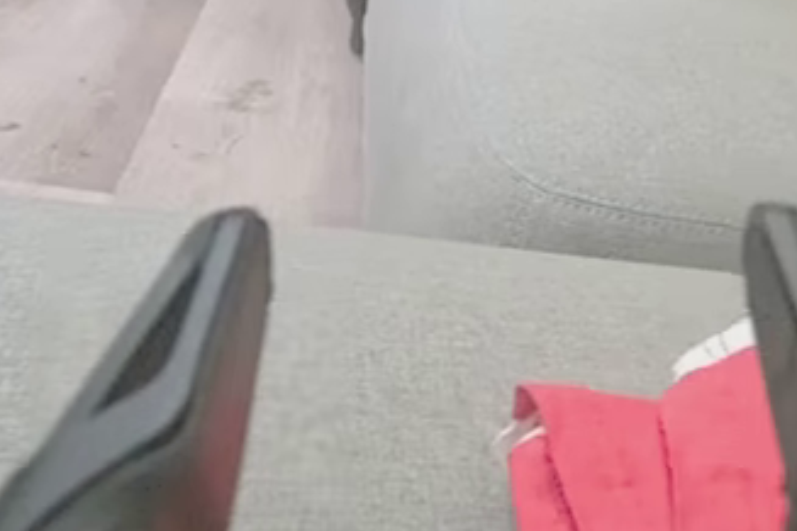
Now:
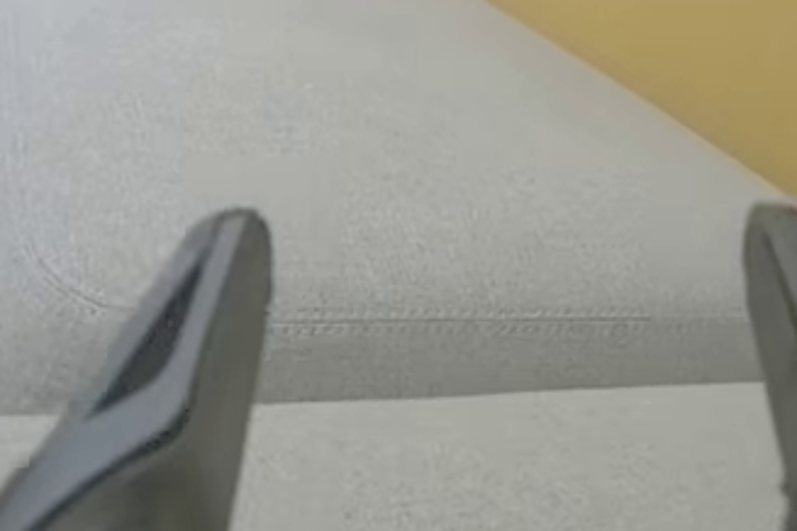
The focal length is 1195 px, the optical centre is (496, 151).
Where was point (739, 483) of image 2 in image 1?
out of view
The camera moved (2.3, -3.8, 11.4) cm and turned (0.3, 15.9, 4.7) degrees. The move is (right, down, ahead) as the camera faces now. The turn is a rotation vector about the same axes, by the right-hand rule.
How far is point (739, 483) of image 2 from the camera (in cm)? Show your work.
Same point in image 1: out of view, so can't triangulate
Depth ~ 39.5 cm
